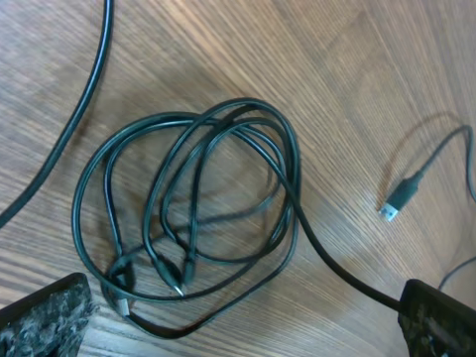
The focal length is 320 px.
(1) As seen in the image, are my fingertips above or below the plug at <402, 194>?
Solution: below
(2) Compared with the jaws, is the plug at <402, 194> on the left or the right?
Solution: right
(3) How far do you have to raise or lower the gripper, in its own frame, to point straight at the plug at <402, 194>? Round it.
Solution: 7 cm down
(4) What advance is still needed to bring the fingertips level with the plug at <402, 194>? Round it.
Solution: 18 cm
